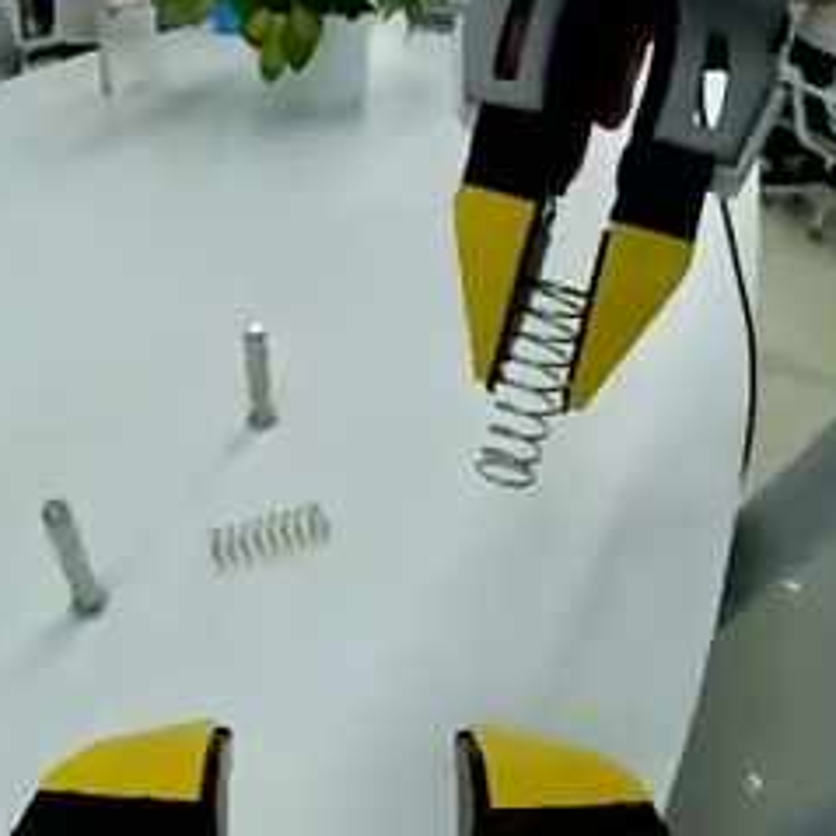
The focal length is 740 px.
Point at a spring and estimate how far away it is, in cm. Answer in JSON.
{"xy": [299, 526], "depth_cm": 32.8}
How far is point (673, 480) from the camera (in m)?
0.35
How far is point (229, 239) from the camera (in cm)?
56.4
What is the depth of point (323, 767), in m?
0.24
